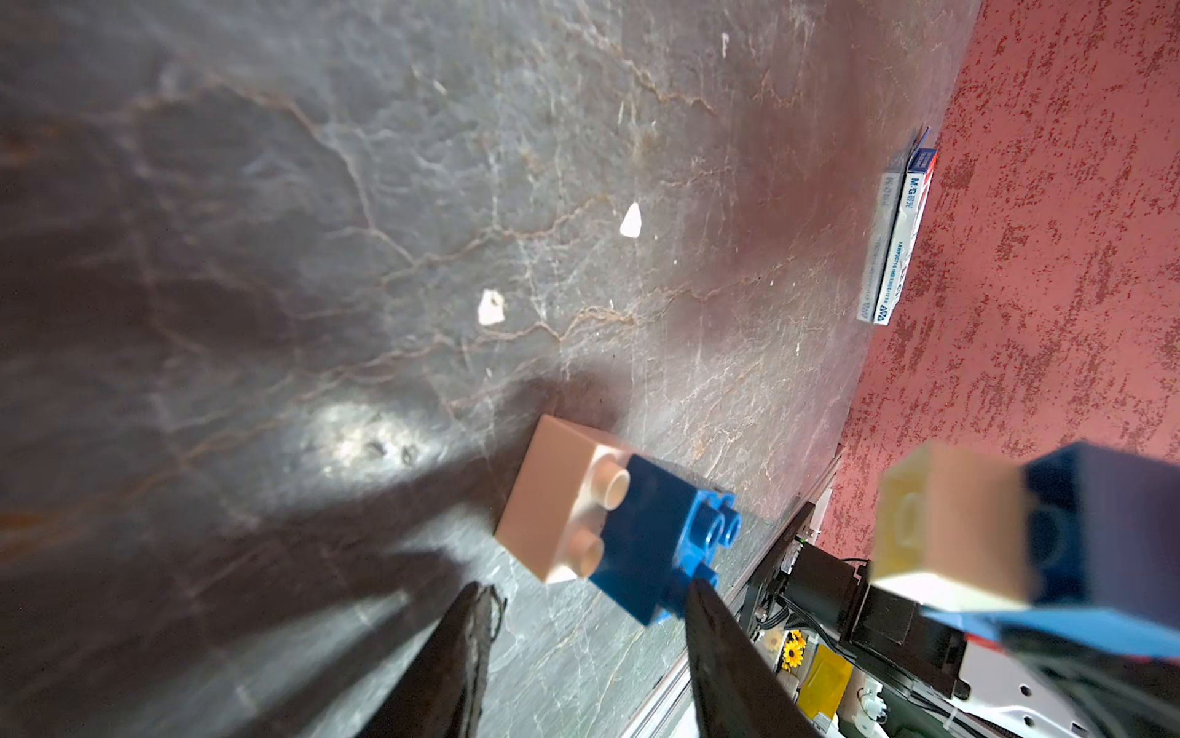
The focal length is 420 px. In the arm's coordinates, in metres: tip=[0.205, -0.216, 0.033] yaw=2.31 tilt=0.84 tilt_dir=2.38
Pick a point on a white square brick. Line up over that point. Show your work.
White square brick: at (562, 504)
Spot straight below the gripper: (564, 583)
Error right in the picture ≈ 0.003 m
Error up in the picture ≈ 0.019 m
Picture right, in the arm's axes = (cos(yaw), sin(yaw)) = (cos(2.31), sin(2.31)) = (-0.674, 0.739)
Picture up, in the arm's axes = (-sin(yaw), cos(yaw)) = (-0.739, -0.674)
Move = error right × picture right + error up × picture up = 0.003 × (-0.674, 0.739) + 0.019 × (-0.739, -0.674) = (-0.016, -0.011) m
Goal = tip + move = (0.205, -0.216) + (-0.016, -0.011) = (0.189, -0.227) m
Distance to move = √((-0.016)² + (-0.011)²) = 0.019 m
Lined up to begin with (within 0.02 m)? 0.019 < 0.02, so yes
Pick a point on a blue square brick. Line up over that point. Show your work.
Blue square brick: at (657, 544)
Spot straight below the gripper: (564, 583)
Error right in the picture ≈ 0.016 m
Error up in the picture ≈ 0.010 m
Picture right, in the arm's axes = (cos(yaw), sin(yaw)) = (cos(2.31), sin(2.31)) = (-0.674, 0.739)
Picture up, in the arm's axes = (-sin(yaw), cos(yaw)) = (-0.739, -0.674)
Move = error right × picture right + error up × picture up = 0.016 × (-0.674, 0.739) + 0.010 × (-0.739, -0.674) = (-0.018, 0.005) m
Goal = tip + move = (0.205, -0.216) + (-0.018, 0.005) = (0.187, -0.211) m
Distance to move = √((-0.018)² + 0.005²) = 0.019 m
Lined up to begin with (within 0.02 m)? 0.019 < 0.02, so yes
